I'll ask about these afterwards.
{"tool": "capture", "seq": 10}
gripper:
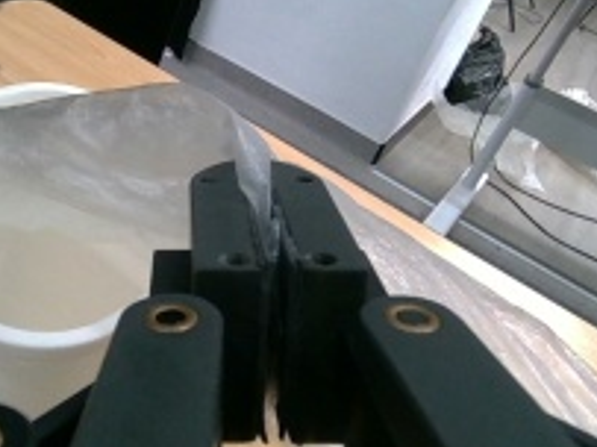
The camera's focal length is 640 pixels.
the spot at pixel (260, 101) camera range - 2.1 m
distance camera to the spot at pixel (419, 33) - 1.8 m
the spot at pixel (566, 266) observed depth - 1.9 m
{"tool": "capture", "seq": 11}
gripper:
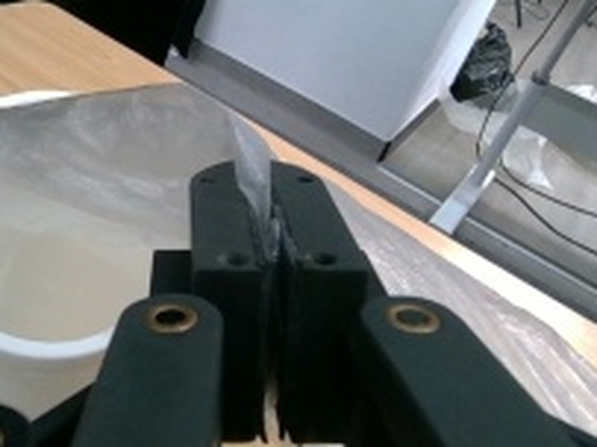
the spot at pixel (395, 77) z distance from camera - 1.9 m
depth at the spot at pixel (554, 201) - 2.2 m
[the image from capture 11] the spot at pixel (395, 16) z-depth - 1.8 m
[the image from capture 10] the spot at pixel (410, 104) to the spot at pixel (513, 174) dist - 0.5 m
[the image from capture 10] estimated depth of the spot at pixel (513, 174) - 2.2 m
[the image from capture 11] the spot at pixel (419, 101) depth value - 2.0 m
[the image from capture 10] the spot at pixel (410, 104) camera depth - 2.0 m
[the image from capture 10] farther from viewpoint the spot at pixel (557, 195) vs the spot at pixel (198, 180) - The spot at pixel (557, 195)
